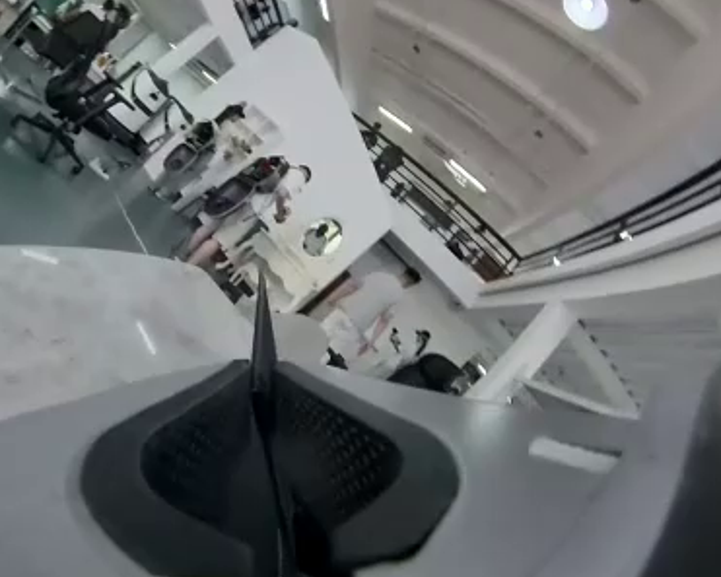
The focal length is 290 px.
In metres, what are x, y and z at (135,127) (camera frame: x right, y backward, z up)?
(-3.065, -2.847, 2.199)

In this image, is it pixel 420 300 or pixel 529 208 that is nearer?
pixel 420 300

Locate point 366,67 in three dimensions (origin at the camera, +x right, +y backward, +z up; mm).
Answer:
(553, -7092, 6211)

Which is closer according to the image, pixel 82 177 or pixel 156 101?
pixel 82 177

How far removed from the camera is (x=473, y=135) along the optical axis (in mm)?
7180

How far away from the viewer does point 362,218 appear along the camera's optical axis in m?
3.914

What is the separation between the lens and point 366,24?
562.6cm

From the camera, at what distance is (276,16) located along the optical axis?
13.335ft

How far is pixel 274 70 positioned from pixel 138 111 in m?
2.385

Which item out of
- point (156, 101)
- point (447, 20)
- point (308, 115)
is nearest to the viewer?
point (156, 101)

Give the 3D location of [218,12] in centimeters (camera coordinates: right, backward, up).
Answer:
(-190.6, -288.0, 423.8)

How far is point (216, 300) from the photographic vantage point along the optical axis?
1.969 feet

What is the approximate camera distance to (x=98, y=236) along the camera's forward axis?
1361 mm

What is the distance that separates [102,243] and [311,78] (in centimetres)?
412.4

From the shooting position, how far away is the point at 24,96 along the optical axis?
105.4 cm

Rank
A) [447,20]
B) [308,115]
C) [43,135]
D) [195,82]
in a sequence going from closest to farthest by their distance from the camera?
[43,135], [308,115], [447,20], [195,82]

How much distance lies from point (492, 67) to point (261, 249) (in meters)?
5.808

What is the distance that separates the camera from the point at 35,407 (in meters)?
0.122

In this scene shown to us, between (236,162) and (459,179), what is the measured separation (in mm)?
6961

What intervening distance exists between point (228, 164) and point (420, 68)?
19.109 ft

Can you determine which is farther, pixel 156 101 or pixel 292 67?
pixel 292 67

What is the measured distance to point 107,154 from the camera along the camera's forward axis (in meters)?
2.207

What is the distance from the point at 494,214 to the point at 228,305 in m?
9.380
